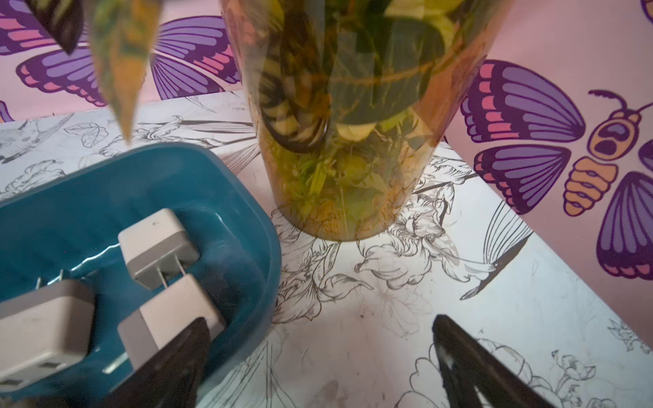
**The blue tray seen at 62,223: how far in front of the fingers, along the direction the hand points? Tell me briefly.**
81 mm from the fingertips.

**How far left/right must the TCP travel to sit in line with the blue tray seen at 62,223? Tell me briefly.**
About 194 mm to the left, I think.

